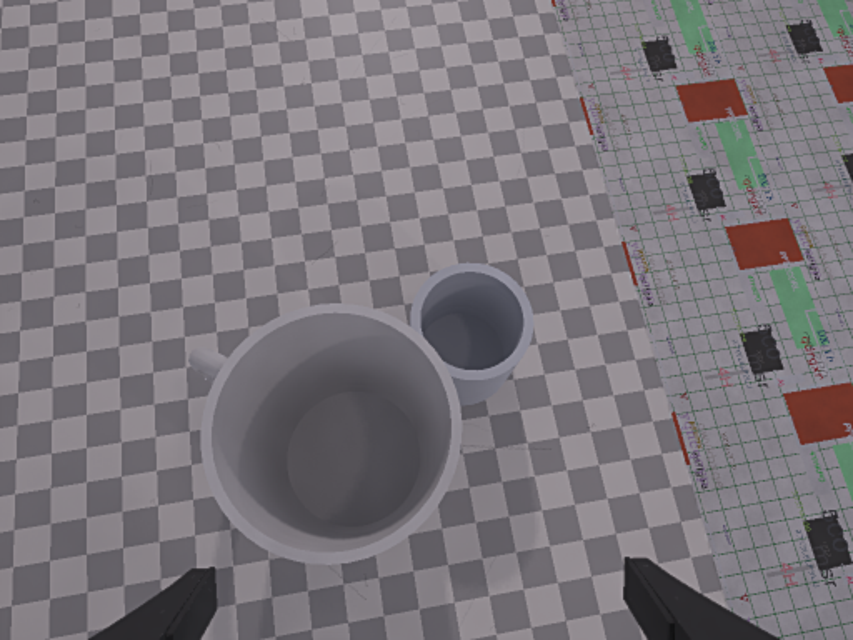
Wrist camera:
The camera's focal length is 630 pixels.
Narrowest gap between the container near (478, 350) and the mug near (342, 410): 0.7 centimetres
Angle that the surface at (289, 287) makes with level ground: 0 degrees
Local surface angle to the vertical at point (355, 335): 4 degrees
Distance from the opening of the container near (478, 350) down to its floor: 6.3 centimetres
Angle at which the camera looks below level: 72 degrees
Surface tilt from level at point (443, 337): 0 degrees
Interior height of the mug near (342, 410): 11.0 centimetres
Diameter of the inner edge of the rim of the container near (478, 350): 5.0 centimetres
